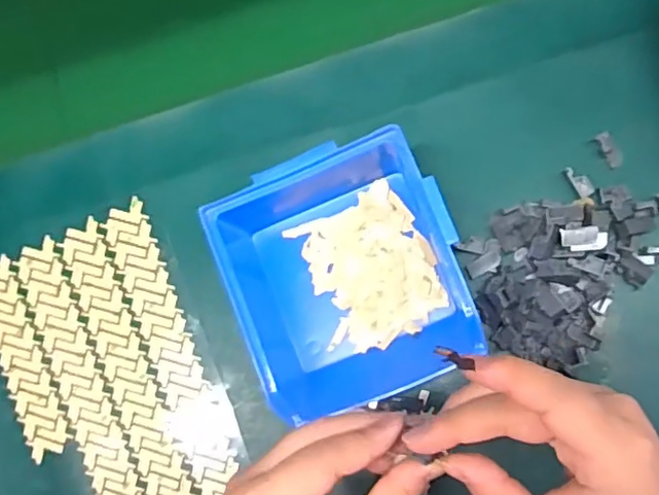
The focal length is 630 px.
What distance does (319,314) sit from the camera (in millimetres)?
403

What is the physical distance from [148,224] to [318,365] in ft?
0.488

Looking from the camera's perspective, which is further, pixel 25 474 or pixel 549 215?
pixel 25 474

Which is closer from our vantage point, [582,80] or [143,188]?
[582,80]

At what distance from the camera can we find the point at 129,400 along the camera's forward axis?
0.424 m

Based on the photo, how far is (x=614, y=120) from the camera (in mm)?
382

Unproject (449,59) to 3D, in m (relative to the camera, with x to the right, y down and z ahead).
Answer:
(0.077, -0.116, 0.406)

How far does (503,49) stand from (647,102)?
0.309 feet

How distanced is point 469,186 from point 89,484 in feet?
1.032

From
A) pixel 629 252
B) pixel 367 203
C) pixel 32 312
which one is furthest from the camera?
pixel 32 312

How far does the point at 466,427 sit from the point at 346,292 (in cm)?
16.9

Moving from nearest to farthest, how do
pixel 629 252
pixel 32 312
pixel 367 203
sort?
1. pixel 629 252
2. pixel 367 203
3. pixel 32 312

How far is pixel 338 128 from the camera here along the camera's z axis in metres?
0.423

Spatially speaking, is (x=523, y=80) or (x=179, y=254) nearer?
(x=523, y=80)

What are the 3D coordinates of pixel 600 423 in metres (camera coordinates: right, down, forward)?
(0.098, 0.063, 0.211)

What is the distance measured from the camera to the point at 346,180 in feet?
1.340

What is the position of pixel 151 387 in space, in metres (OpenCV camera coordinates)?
(-0.115, 0.093, 0.422)

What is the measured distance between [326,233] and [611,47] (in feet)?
0.684

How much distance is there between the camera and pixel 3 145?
486 millimetres

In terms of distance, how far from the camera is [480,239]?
0.388 meters

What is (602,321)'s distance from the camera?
1.192 feet

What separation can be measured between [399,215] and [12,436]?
29.7cm

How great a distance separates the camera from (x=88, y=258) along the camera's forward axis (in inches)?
17.57
